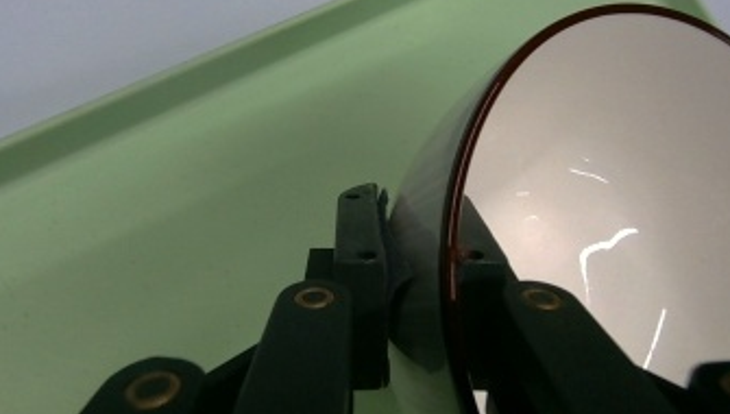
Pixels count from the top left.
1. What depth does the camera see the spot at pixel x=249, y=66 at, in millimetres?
160 millimetres
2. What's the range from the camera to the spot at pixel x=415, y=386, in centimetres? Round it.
9 centimetres
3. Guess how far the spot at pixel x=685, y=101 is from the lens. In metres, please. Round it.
0.15 metres
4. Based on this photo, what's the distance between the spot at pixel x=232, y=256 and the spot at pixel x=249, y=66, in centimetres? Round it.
6 centimetres
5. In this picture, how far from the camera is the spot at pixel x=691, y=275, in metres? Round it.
0.17 metres
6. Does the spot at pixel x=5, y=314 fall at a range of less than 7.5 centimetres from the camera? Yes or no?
No
